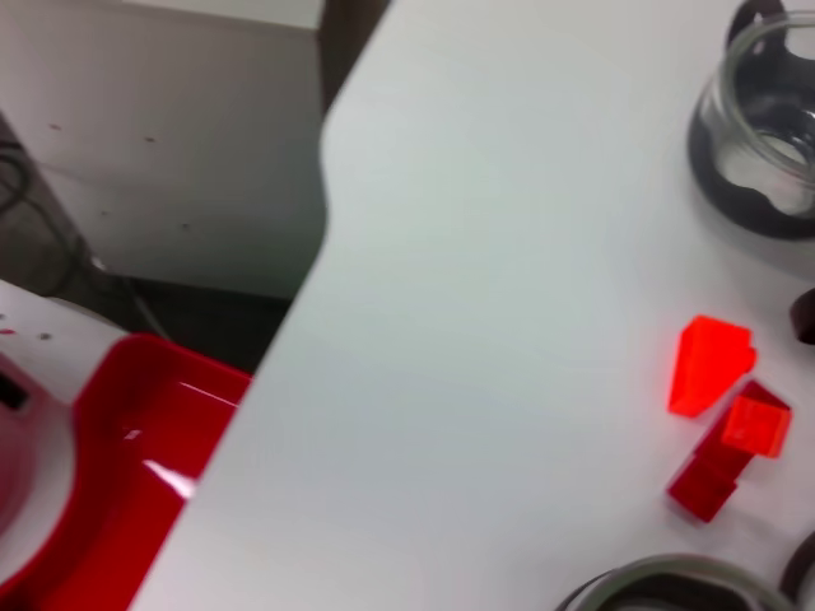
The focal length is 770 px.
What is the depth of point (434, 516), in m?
0.250
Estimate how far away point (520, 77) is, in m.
0.329
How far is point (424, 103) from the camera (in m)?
0.320
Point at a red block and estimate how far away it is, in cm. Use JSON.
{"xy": [717, 355], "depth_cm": 26.2}
